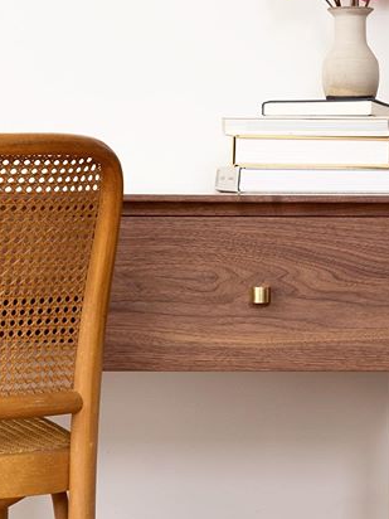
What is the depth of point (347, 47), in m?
1.92
